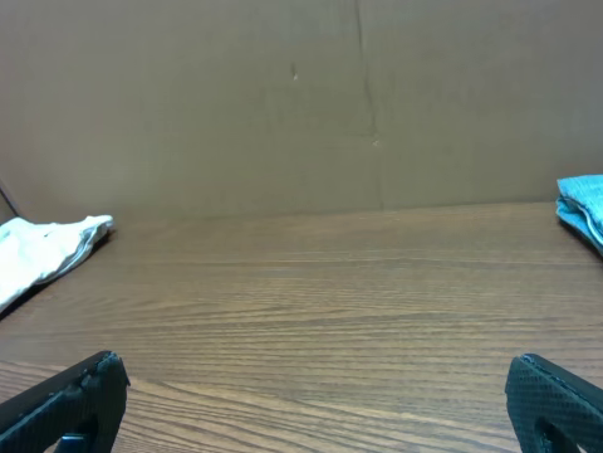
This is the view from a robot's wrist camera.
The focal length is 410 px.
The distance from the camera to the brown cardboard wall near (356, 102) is 570 millimetres.
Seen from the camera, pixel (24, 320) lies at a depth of 550 millimetres.
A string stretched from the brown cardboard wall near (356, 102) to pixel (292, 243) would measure 220 millimetres.
